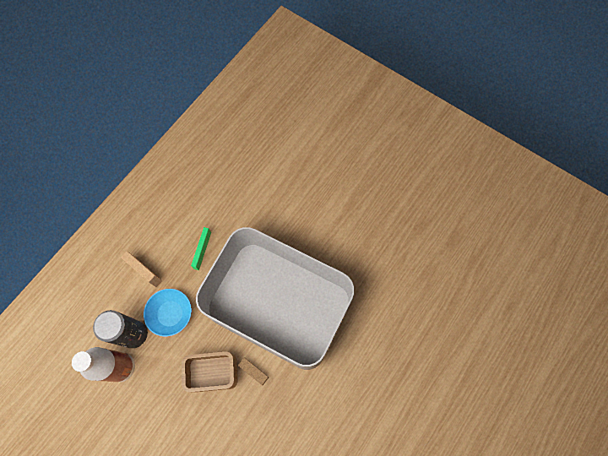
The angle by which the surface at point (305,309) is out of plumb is 90°.
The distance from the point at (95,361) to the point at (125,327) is 0.07 m.
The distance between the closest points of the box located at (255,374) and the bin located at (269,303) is 0.03 m.
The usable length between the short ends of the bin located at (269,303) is 0.24 m.
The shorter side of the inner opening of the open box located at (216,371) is 0.05 m.
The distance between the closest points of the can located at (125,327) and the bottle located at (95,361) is 0.01 m.
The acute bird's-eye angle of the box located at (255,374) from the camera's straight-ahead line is 49°.
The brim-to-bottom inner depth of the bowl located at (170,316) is 0.02 m.
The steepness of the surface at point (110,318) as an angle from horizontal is 0°.
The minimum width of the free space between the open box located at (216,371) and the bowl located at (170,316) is 0.05 m.
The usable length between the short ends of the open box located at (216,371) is 0.08 m.
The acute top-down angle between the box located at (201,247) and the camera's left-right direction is 76°.
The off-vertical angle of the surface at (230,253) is 0°.
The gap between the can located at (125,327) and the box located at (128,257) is 0.07 m.
